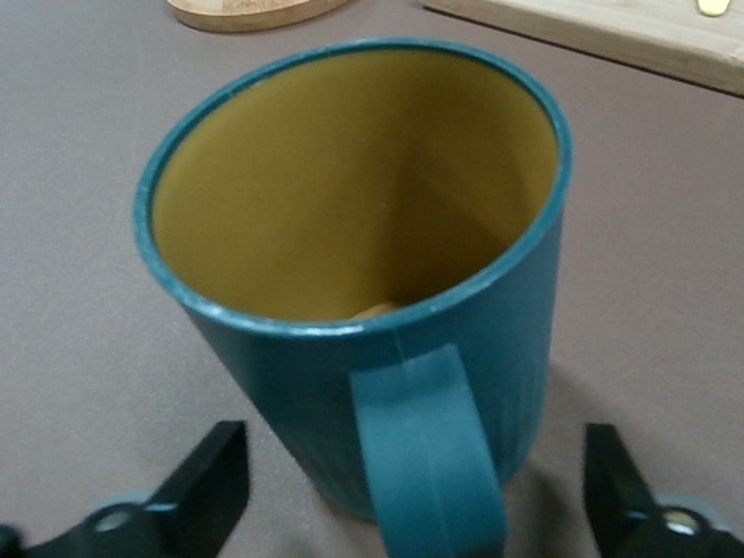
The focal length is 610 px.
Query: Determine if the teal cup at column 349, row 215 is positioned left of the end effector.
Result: yes
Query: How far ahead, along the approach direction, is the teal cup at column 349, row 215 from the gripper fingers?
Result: 1.7 cm
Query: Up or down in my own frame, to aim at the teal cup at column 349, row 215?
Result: up
